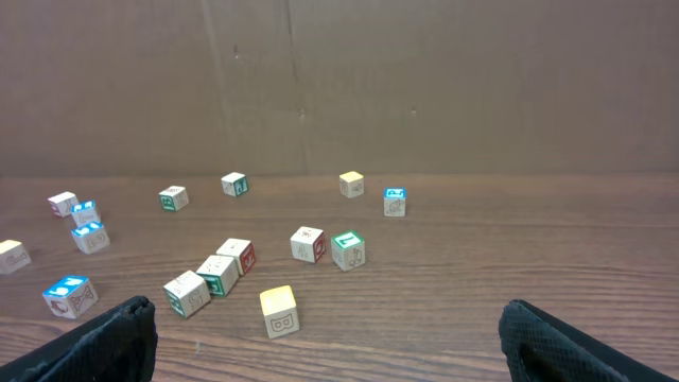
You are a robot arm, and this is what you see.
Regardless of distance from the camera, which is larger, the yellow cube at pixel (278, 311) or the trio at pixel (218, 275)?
The trio.

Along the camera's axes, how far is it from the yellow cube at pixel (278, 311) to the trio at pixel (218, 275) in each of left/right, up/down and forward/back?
Left: 7.2 cm; up: 1.9 cm; forward: 5.3 cm.

